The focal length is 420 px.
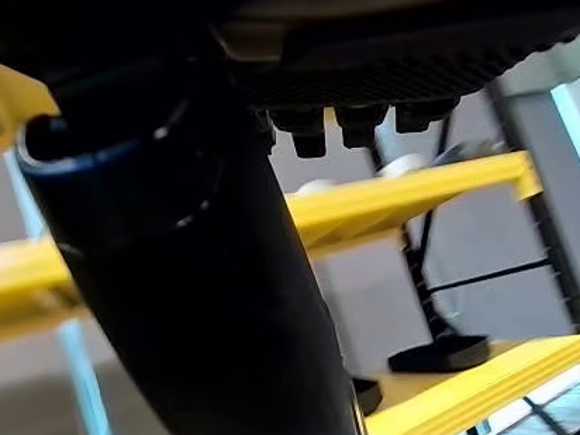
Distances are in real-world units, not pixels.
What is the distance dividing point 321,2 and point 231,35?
0.012 meters

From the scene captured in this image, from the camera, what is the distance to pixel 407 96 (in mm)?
79

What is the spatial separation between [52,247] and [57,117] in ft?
1.663

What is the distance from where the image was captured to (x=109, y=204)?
0.059 metres

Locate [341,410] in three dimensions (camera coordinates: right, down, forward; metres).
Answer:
(0.011, 0.040, 0.085)

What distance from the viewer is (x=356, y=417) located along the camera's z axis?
3.66 inches

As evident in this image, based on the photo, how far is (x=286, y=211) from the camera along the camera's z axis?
7.3 centimetres

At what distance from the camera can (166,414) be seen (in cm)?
7.5

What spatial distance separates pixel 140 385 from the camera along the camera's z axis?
7.3cm

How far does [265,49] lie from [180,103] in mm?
15

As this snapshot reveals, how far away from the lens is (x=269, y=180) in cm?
6.9

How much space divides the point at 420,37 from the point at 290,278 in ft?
0.133

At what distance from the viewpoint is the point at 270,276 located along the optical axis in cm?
6.8

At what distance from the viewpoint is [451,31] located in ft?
0.186

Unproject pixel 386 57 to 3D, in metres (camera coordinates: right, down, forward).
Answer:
(0.014, -0.023, 0.064)

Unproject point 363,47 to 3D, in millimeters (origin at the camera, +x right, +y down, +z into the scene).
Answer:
(10, -23, 60)
